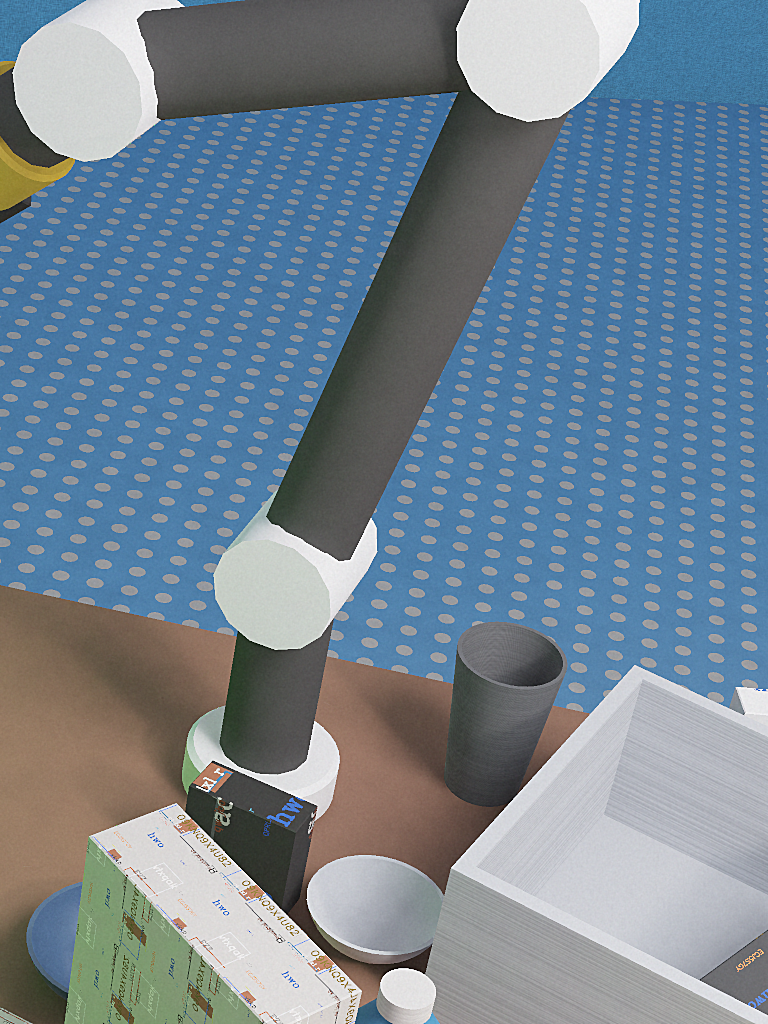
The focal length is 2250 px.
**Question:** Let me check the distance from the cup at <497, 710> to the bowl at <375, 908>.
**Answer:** 0.15 m

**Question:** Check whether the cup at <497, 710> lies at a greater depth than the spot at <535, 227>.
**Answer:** Nope

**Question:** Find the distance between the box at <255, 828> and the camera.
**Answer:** 1.37 m

